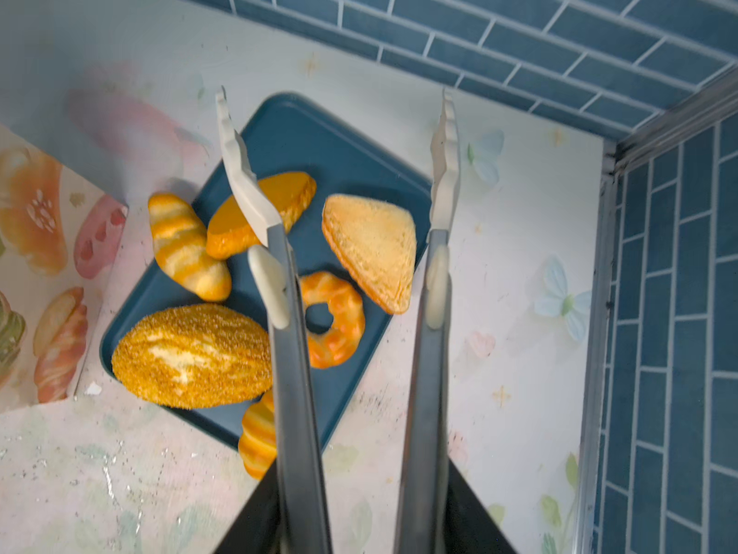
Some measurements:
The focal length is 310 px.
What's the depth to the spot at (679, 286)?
That's 43 cm.
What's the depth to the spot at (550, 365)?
That's 43 cm.
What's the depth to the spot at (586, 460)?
That's 44 cm.
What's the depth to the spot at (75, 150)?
That's 37 cm.
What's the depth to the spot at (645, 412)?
That's 42 cm.
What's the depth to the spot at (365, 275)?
That's 35 cm.
